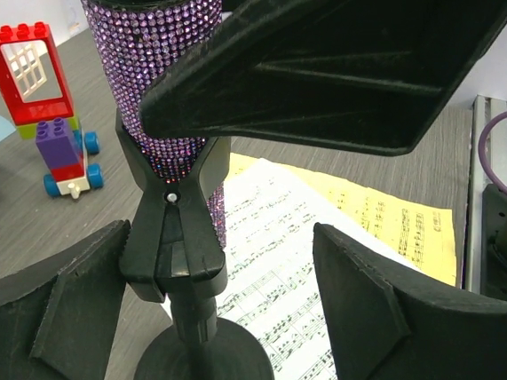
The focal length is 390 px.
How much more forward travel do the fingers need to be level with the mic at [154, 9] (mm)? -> 14
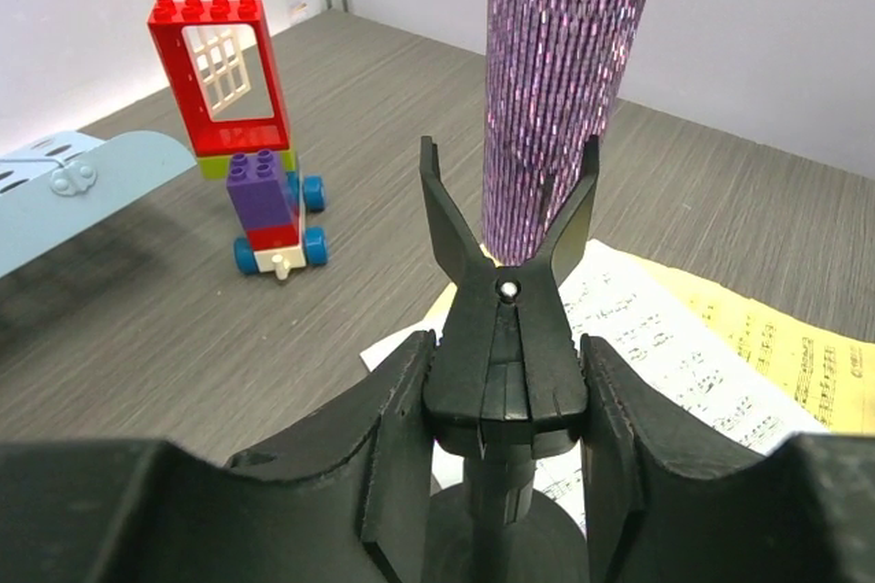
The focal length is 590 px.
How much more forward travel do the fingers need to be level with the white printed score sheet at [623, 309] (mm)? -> 174
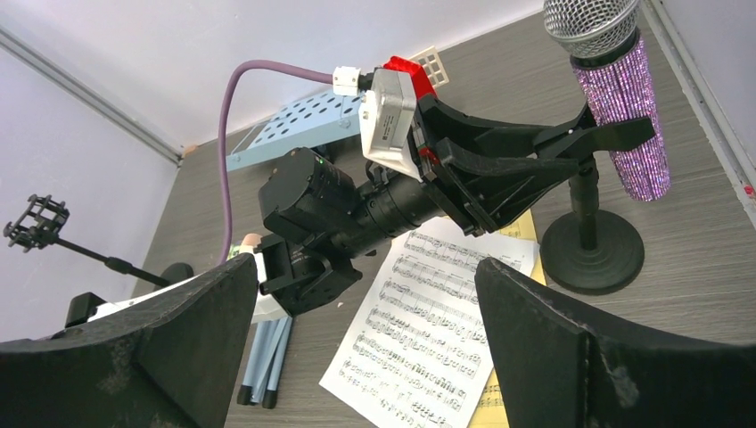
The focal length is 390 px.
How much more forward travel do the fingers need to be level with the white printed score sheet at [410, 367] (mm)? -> 90
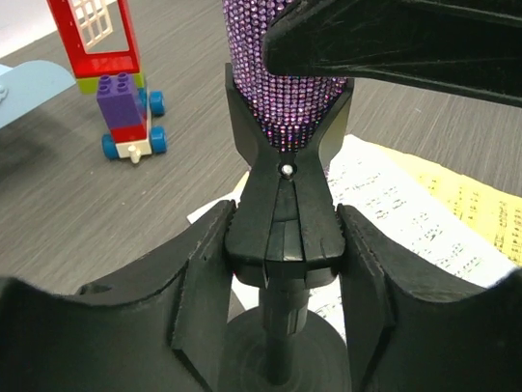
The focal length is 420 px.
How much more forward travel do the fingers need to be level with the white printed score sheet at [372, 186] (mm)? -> 170
